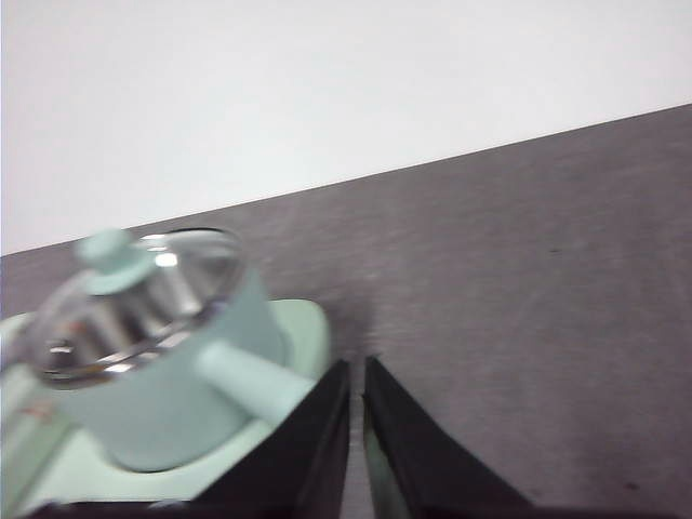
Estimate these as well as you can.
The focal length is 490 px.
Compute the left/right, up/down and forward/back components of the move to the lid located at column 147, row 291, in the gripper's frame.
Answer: Left 0.133 metres / down 0.061 metres / forward 0.180 metres.
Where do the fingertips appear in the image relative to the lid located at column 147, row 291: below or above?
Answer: Below.
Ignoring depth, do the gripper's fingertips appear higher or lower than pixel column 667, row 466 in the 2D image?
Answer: Higher.
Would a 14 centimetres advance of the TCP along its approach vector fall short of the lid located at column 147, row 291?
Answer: Yes.
